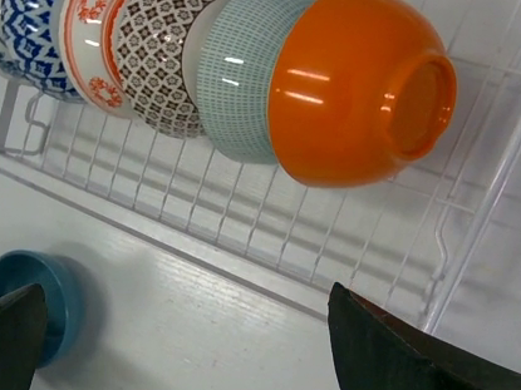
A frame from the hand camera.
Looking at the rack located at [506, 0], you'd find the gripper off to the left in this shot.
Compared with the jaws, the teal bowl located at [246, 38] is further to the right in the image.
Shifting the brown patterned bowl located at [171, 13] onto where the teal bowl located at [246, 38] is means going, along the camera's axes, 42 mm right, 22 mm down and 19 mm back.
